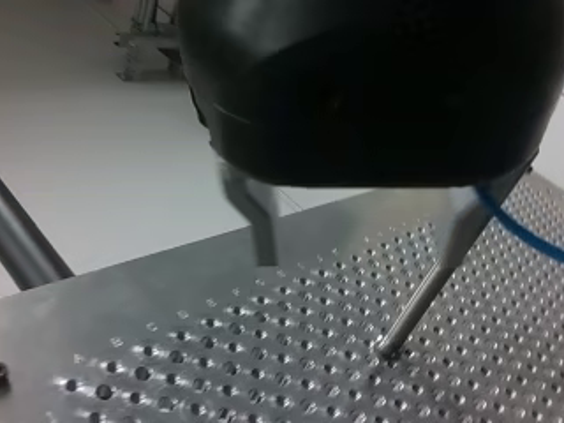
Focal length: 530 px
Query: What is the true 3D distance from point [133, 274] to point [411, 399]?
Result: approximately 7.0 in
Query: Given 25 in, is point [133, 274] nearer the camera than that? True or false?
Result: true
Query: What is the distance between the camera and point [251, 261]?
Result: approximately 14.1 in
